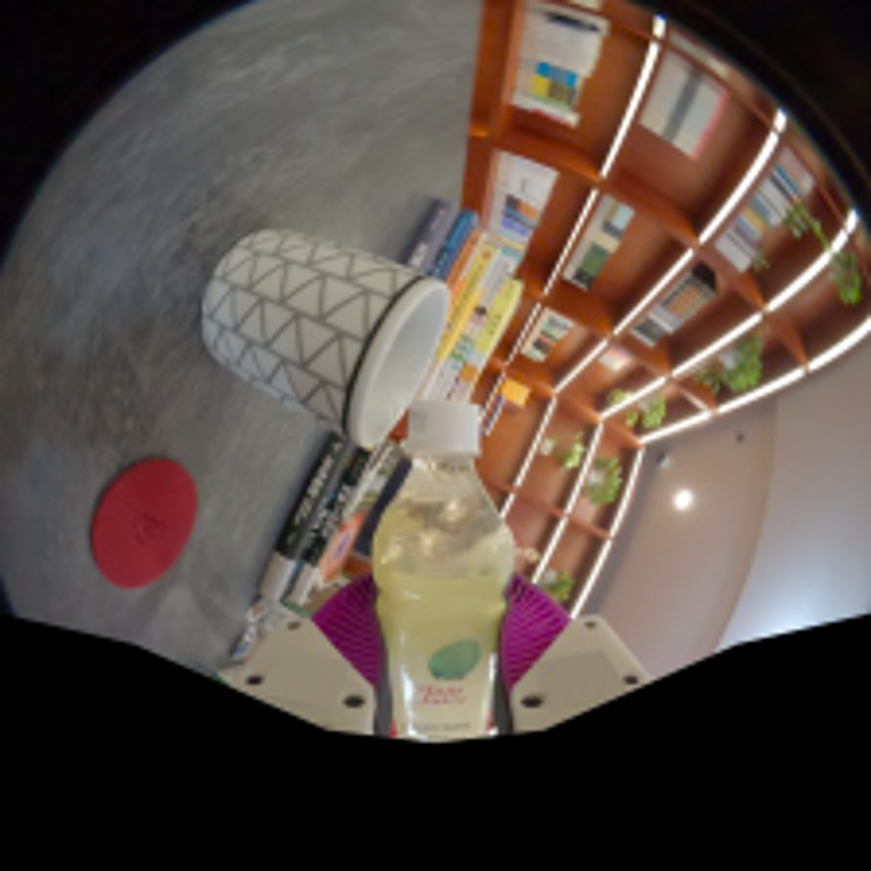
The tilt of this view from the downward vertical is 85 degrees.
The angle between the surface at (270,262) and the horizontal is 88 degrees.
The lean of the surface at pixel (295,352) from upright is 1 degree.
